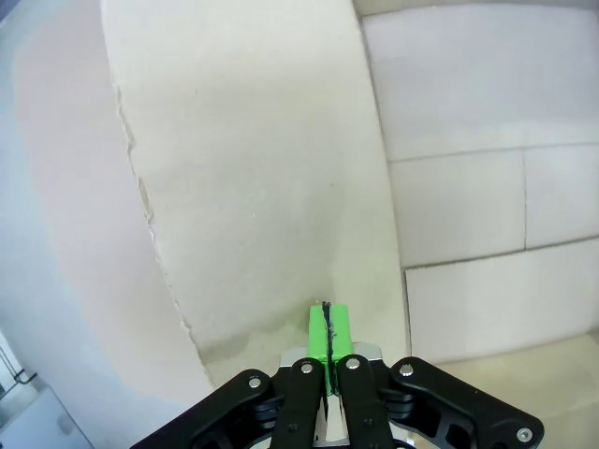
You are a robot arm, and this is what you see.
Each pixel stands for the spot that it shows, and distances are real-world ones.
line length the spot at (98, 196) to the spot at (500, 43)	44.8 centimetres
lens-to-spot at (500, 43) distance	21.5 centimetres
depth reading for the spot at (436, 433)	8.5 centimetres
sensor-to-spot at (188, 390) distance	44.3 centimetres
foreground pick, the spot at (535, 43) vs the spot at (66, 62)	the spot at (535, 43)
distance to the spot at (98, 196) minus distance to the spot at (482, 278)	7.9 centimetres
true distance the spot at (436, 433) to the spot at (188, 390)	44.7 centimetres
